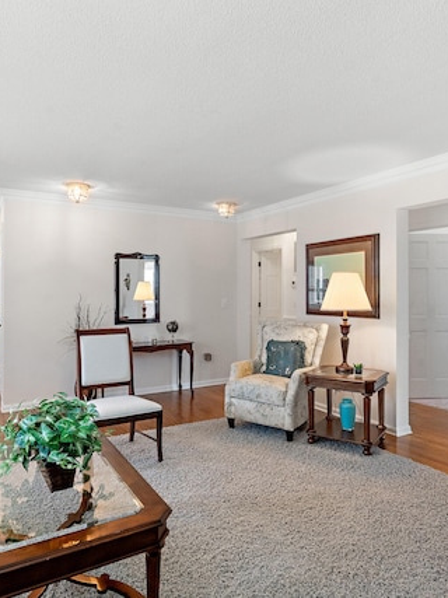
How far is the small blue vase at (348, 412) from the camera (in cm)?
370.9
